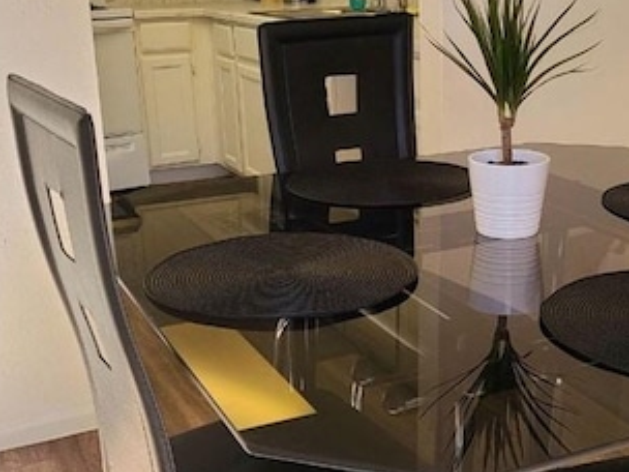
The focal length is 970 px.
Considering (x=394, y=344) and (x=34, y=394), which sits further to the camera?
(x=34, y=394)

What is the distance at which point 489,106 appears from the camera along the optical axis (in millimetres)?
2921

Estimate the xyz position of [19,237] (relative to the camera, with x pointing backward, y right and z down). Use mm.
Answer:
(-2390, -710, 1)

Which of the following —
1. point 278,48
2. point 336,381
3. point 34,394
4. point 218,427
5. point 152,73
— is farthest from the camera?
point 152,73

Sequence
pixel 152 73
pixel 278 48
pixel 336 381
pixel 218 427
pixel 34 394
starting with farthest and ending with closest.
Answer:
1. pixel 152 73
2. pixel 34 394
3. pixel 278 48
4. pixel 218 427
5. pixel 336 381

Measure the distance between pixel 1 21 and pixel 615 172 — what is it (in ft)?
4.64

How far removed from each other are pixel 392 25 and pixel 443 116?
2.43ft

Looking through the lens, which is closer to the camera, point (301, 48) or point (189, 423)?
point (301, 48)

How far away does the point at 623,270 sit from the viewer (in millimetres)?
1412

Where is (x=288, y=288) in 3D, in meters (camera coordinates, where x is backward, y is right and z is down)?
(-1.35, -0.04, 0.07)

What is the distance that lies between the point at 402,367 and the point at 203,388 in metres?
0.23

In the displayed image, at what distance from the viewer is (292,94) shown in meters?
2.14

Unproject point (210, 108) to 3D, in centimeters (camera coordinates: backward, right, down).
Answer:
(-484, -52, -63)

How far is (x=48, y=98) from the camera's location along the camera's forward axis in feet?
3.56

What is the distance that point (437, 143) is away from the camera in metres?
2.95

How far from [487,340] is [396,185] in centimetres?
72

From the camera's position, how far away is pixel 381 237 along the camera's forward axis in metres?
1.62

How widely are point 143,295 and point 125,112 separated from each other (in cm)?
317

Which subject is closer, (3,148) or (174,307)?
(174,307)

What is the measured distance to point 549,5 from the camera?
294 cm

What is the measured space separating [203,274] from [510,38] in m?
0.59

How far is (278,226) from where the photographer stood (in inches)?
67.0

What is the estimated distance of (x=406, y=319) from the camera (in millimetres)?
1281
